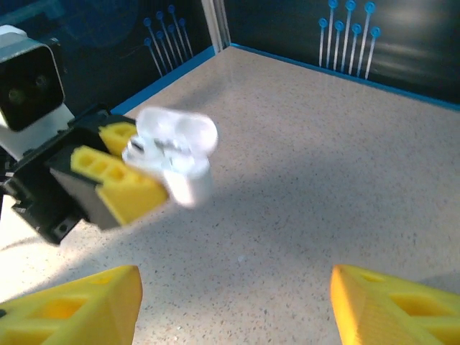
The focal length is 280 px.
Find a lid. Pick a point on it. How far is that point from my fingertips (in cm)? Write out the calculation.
Where the fingertips would meet: pixel (235, 279), depth ≈ 9.3 cm
Lid: pixel (189, 133), depth ≈ 16.6 cm
Ahead = object depth - fingertip depth = 16.6 - 9.3 = 7.3 cm
Right of the fingertips ≈ -2.6 cm
Down from the fingertips ≈ -5.9 cm
Total distance = √(ahead² + right² + down²) = √(7.3² + (-2.6)² + (-5.9)²) = 9.7 cm
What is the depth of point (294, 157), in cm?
46.7
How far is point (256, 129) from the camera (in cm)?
53.0
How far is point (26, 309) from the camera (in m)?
0.065
